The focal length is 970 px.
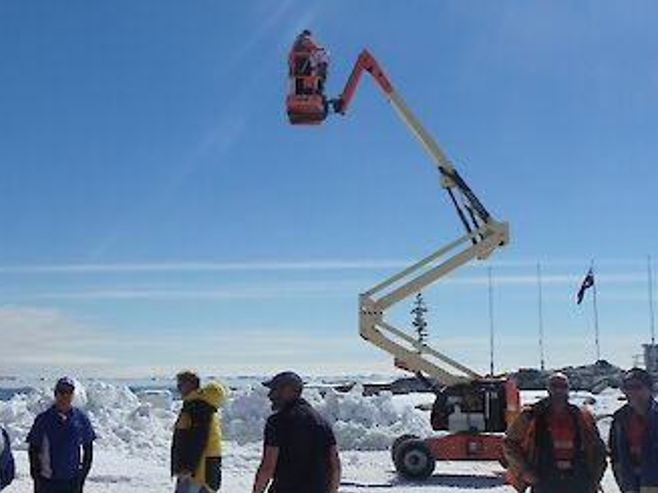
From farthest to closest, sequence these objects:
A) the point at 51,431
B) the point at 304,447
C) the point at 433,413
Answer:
1. the point at 433,413
2. the point at 51,431
3. the point at 304,447

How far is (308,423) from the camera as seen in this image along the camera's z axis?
20.7ft

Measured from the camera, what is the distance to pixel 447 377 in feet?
55.3

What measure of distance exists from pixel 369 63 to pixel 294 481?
11.5 m

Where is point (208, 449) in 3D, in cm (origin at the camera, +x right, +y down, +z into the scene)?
(-111, 187, 886)

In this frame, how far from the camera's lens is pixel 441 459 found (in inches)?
630

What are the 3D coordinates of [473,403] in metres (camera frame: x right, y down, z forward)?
(2.44, 2.65, 16.38)

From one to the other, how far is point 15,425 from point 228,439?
16.4ft

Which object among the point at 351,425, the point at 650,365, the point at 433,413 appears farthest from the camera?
the point at 650,365

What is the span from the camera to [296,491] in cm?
618

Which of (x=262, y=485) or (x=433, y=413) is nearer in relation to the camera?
(x=262, y=485)

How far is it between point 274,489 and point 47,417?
2.99 m

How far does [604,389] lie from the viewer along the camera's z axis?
34.9 metres

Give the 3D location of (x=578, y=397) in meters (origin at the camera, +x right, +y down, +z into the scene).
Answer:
(7.12, 4.31, 27.84)

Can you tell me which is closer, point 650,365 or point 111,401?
point 111,401

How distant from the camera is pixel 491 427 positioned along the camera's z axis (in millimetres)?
16265

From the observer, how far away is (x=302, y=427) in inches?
248

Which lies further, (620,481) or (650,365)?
(650,365)

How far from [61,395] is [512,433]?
384 cm

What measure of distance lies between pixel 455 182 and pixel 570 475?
32.9 feet

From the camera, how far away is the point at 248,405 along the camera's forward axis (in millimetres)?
23536

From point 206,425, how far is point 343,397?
14545 mm

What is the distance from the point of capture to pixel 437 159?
16.9m
